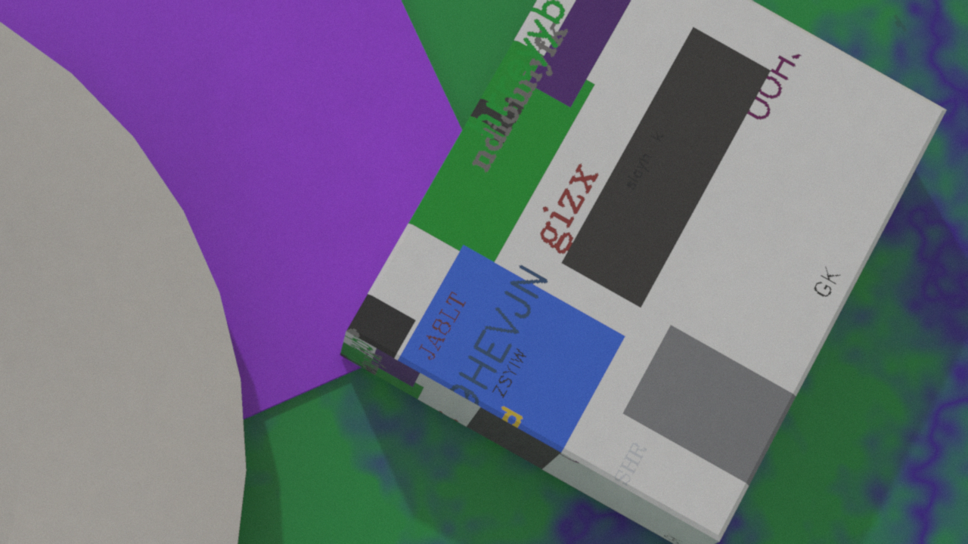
I'd like the distance from the camera to the spot at (x=600, y=480). (in inches) Answer: 16.5 in
What is the depth value of the spot at (x=361, y=248) in inches? Answer: 17.6 in
Camera distance of the spot at (x=444, y=261) in inches? Answer: 16.5 in
Give me the range from the camera to the spot at (x=665, y=255). (in inches) Answer: 16.7 in
Please compute the straight-line distance between the spot at (x=101, y=54) and the spot at (x=462, y=101). (in inches) Answer: 2.7 in
So how far away from us is the spot at (x=101, y=54) in this picture in inches? Answer: 17.7 in
please estimate depth for the spot at (x=49, y=391)
(in inches) Answer: 16.9 in
